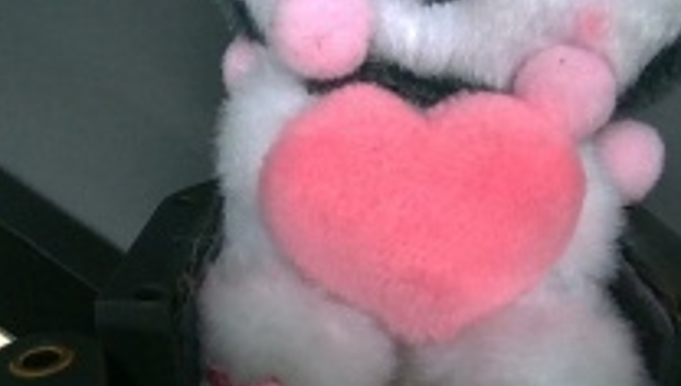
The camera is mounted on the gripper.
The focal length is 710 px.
Question: Say the depth of the small plush toy near <430, 148>.
Answer: Close to 7.2 centimetres.

Question: Is the spot at pixel <528, 142> nearer the camera than the spot at pixel <145, 24> is? Return a boolean.
Answer: True

Question: in the picture how much farther away the spot at pixel <119, 1> is than the spot at pixel <581, 103>
Answer: Approximately 4.7 centimetres.

Question: Give me the direct distance from the small plush toy near <430, 148> to the spot at pixel <581, 103>.
Answer: Somewhere around 1.6 centimetres.

Question: Tell me the distance from the camera to the spot at pixel <63, 152>.
Answer: Somewhere near 12.1 centimetres.

